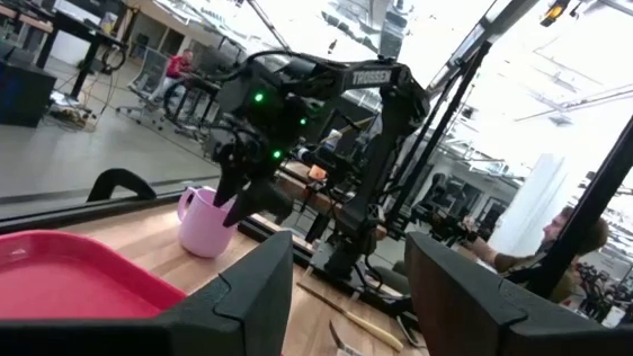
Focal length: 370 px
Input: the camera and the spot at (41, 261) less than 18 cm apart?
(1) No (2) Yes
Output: (1) No
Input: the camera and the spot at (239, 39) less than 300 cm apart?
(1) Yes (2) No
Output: (2) No
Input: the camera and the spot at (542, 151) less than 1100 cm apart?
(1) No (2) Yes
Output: (2) Yes
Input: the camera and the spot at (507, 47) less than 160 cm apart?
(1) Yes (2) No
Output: (2) No
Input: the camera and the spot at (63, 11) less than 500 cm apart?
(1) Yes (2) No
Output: (1) Yes
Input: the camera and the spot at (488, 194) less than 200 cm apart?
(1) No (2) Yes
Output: (1) No
